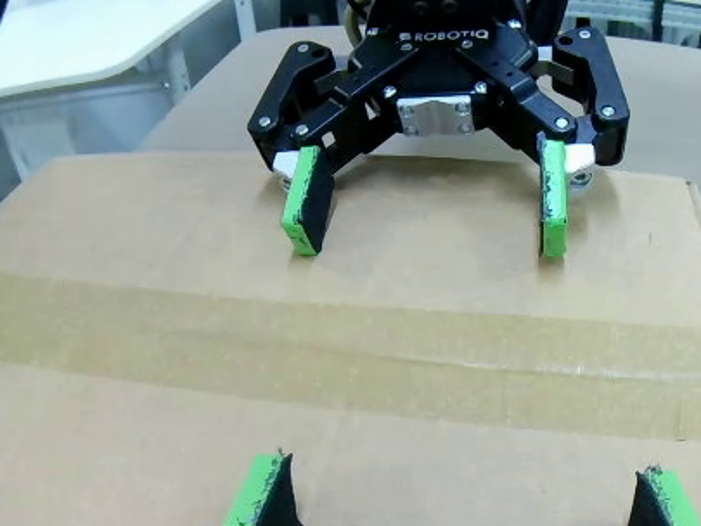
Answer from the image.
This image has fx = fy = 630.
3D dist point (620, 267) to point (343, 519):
13.4 centimeters
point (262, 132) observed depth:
25.0 centimeters
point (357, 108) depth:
24.9 centimeters
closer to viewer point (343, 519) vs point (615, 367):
Point (343, 519)
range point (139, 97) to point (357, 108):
182.0 centimeters
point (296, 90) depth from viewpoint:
26.5 centimeters
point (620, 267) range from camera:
21.0 centimeters
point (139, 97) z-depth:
187.5 centimeters
